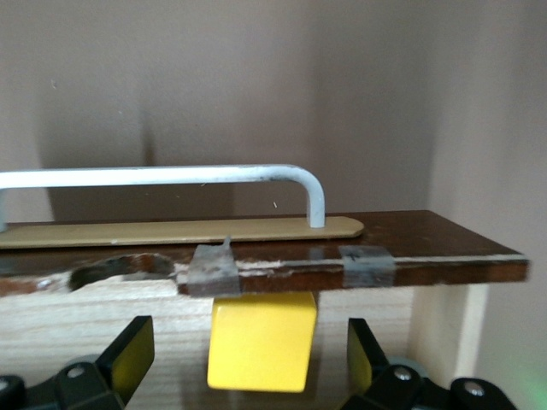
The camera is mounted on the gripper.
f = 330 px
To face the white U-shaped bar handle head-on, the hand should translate 0.02 m to the left and 0.08 m up.
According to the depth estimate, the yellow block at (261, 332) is 0.17 m from the camera.
